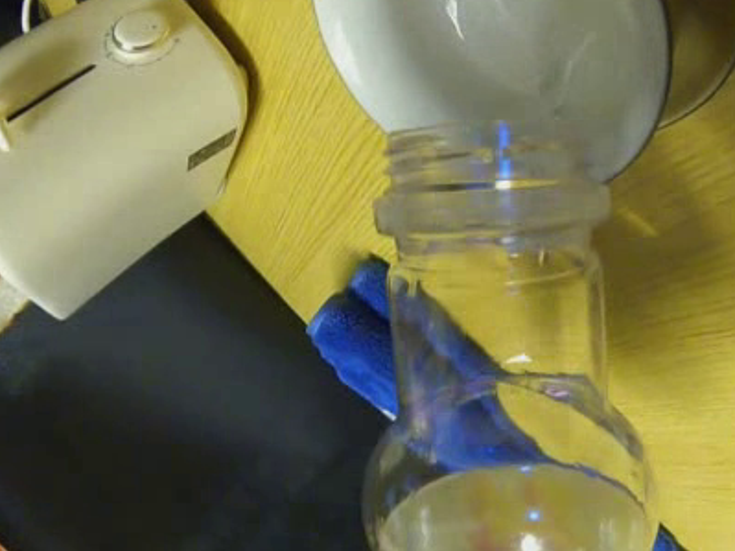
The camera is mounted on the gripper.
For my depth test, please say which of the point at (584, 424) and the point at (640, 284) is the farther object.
point at (640, 284)
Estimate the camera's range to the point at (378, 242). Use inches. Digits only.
12.5
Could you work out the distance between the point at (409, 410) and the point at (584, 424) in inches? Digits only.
1.2
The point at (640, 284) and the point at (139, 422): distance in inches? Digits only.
15.8
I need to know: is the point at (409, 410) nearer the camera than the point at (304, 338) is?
Yes
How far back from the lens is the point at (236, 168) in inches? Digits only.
15.1
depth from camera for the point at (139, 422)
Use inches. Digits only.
17.5
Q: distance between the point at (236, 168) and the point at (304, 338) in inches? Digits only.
7.9
